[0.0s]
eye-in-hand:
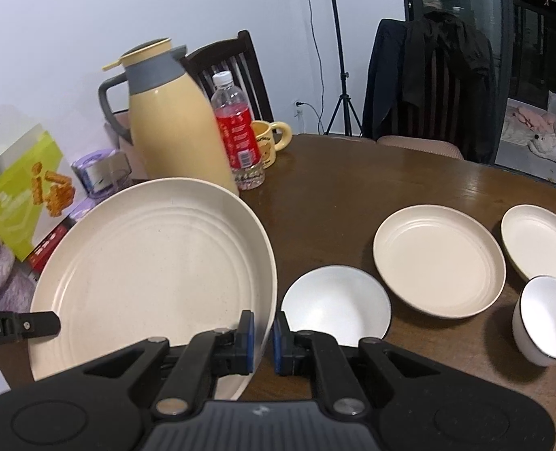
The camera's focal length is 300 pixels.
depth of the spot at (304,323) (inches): 12.4
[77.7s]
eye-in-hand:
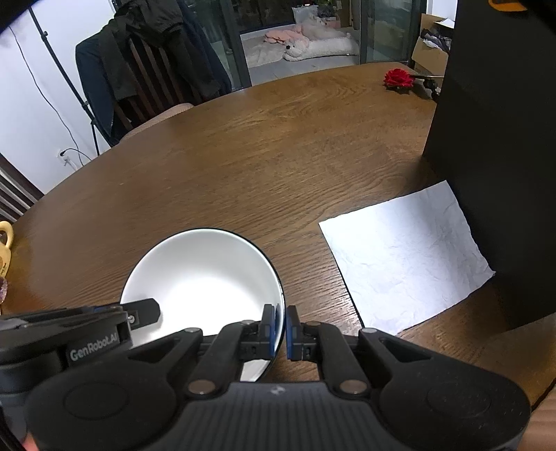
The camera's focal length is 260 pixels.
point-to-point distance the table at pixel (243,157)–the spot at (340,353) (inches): 11.8
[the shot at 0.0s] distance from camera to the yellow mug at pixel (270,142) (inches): 23.3
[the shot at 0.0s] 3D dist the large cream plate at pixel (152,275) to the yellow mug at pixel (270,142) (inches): 18.1
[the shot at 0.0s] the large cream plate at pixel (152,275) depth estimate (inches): 7.3
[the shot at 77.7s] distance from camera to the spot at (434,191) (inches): 9.9
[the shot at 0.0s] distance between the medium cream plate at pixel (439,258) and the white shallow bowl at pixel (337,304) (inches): 6.7
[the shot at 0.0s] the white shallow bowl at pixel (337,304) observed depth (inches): 13.0
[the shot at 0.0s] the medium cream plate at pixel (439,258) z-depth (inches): 14.8
